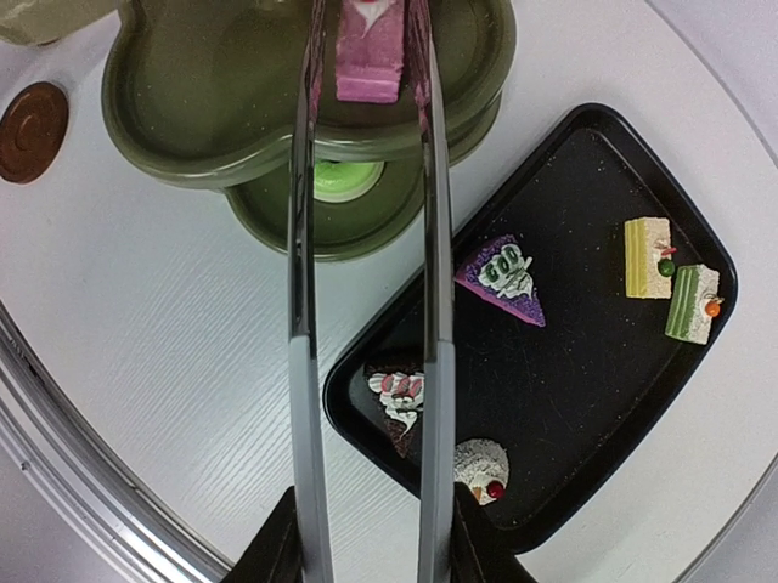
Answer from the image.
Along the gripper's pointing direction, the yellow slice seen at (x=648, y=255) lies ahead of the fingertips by 204 millimeters.
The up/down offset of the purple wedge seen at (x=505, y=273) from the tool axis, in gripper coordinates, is 25 millimeters down.
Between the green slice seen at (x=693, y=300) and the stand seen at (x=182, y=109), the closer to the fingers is the stand.
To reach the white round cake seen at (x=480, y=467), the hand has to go right.
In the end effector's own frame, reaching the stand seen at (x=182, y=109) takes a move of 96 millimeters to the left, 90 millimeters up and 142 millimeters forward.
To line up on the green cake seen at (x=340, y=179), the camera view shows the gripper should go up.
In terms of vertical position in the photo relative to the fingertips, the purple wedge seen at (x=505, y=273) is further up.
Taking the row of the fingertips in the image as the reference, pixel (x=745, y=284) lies above it.
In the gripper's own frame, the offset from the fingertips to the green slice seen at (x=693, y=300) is 268 millimeters to the right, 45 millimeters down and 190 millimeters forward.
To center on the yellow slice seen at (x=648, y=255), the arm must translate right.
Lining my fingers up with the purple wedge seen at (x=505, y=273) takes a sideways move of 89 millimeters to the right.
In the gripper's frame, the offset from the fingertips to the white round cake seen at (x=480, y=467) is 78 millimeters to the right, 158 millimeters down and 140 millimeters forward.
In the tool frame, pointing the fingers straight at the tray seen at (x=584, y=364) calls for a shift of 173 millimeters to the right and 108 millimeters down.
